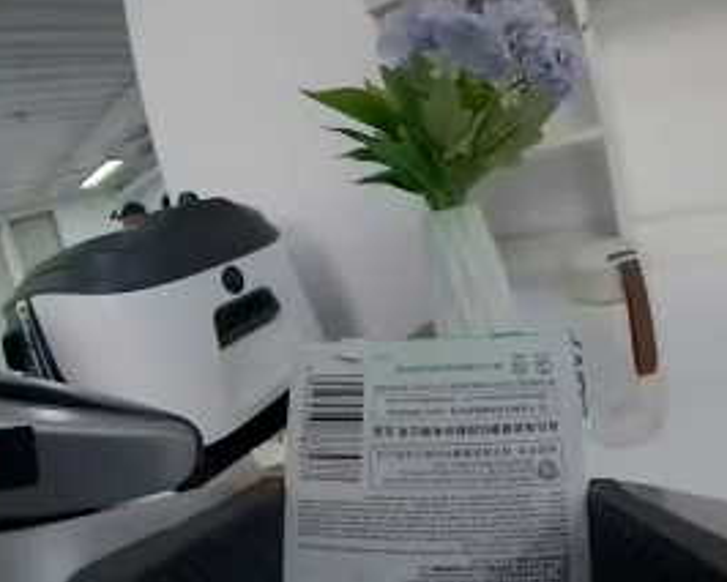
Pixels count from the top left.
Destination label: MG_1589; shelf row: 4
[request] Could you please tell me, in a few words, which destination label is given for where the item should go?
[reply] MG_1589
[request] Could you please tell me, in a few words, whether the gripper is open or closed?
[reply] Partly open, around an item
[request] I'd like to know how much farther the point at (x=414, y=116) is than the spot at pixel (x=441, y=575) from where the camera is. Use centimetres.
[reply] approximately 19.6 centimeters
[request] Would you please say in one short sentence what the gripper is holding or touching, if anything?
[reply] The gripper appears to be holding a pale box with a barcode and printed text.
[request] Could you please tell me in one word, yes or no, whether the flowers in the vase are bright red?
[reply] No
